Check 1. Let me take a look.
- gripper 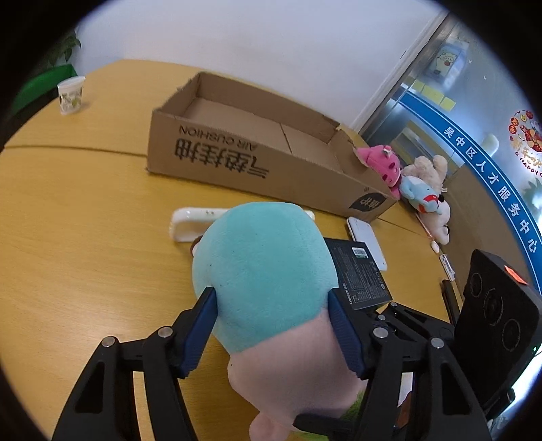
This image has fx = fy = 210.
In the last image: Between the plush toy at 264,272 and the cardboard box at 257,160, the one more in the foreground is the plush toy.
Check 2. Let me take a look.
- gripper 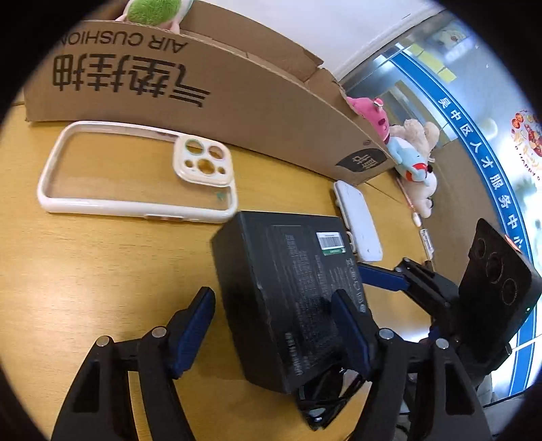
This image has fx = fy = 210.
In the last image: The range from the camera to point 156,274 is 11 cm.
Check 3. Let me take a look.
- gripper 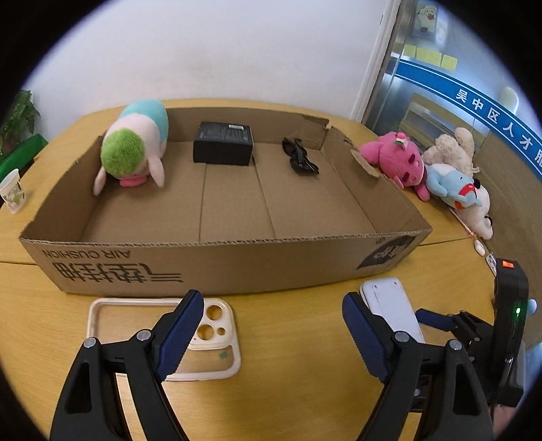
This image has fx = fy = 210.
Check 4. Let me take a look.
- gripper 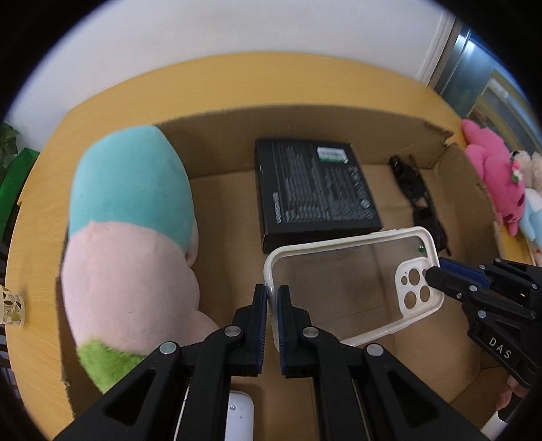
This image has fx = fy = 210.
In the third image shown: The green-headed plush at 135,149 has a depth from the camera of 20 cm.
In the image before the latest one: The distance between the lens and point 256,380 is 15 cm.
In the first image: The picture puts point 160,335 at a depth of 7 cm.
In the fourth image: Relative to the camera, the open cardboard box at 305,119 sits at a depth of 17 cm.
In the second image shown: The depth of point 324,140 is 19 cm.
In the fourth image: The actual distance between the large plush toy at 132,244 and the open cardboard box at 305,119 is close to 17 cm.
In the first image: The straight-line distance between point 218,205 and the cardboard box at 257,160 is 8 cm.
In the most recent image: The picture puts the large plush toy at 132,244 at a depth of 9 cm.
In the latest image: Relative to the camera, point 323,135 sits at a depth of 19 cm.
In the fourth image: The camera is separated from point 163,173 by 12 cm.
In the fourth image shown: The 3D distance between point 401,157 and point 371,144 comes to 6 cm.
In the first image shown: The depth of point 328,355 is 9 cm.
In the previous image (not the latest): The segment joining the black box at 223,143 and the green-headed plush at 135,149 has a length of 15 cm.
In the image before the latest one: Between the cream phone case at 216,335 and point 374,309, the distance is 16 cm.
